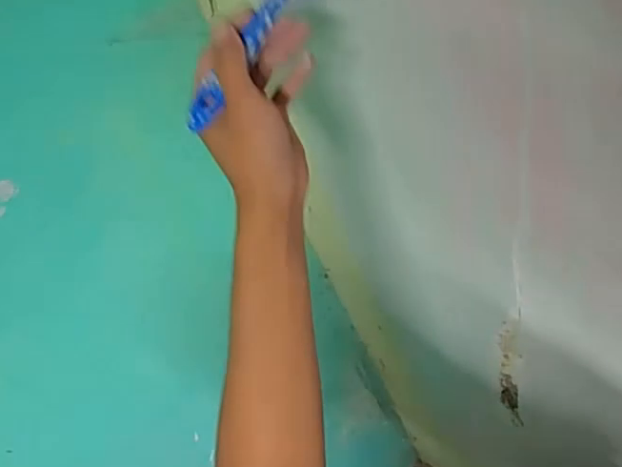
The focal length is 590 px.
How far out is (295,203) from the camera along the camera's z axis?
40.5 centimetres

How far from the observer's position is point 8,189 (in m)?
0.582

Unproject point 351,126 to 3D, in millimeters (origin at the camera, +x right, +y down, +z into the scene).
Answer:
(41, -110, 597)

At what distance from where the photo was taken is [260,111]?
0.386m

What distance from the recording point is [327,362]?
1.057 meters

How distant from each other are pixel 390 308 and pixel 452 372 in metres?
0.144

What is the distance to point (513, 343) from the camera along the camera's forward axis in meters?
0.681

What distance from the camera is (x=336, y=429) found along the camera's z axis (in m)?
1.163

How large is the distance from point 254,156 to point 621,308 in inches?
13.97

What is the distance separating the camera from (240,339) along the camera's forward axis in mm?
401

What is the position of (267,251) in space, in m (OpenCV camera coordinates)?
(-0.030, 0.012, 0.397)

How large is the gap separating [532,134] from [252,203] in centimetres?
21.4

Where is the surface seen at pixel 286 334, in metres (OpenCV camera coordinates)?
(-0.017, 0.070, 0.400)

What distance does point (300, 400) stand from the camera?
40.3 cm

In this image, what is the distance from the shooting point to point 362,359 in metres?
1.104
